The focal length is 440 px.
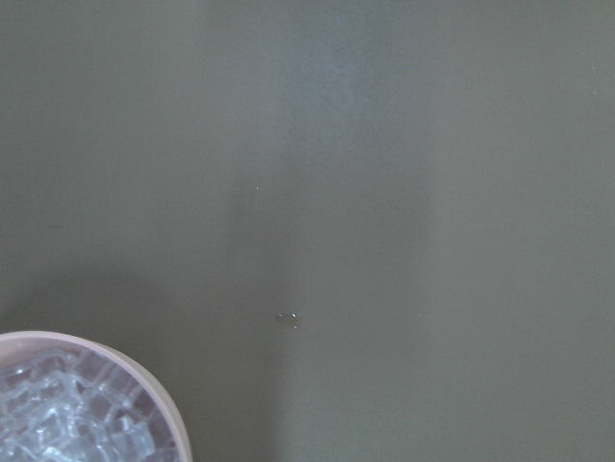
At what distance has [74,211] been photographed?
383 millimetres

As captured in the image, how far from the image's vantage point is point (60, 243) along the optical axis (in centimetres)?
37.8

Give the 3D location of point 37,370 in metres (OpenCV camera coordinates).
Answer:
(-0.190, 0.098, 0.310)

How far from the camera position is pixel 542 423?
35.8 cm

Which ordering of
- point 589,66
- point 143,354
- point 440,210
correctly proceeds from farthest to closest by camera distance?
point 589,66 → point 440,210 → point 143,354

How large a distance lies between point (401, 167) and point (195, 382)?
0.823 ft

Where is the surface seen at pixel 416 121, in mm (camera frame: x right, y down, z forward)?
(97, -97, 400)

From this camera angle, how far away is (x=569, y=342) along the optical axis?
1.210 feet

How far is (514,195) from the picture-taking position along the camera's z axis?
1.278 feet

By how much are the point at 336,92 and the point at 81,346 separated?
288 mm

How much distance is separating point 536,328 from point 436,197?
137 millimetres

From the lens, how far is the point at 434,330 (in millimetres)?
369

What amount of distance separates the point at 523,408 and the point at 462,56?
0.312m

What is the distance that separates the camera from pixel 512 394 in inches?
14.23

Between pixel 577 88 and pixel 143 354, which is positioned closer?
pixel 143 354

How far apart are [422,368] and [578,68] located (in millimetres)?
310

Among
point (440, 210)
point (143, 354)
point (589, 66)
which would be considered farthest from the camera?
point (589, 66)

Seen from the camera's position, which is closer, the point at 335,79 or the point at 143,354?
the point at 143,354

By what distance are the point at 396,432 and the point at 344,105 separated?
0.281m

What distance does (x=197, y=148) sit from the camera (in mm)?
394

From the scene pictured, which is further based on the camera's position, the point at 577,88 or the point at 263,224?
the point at 577,88

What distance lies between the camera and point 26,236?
379 millimetres

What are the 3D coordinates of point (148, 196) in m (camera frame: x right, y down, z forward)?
(-0.139, -0.028, 0.386)
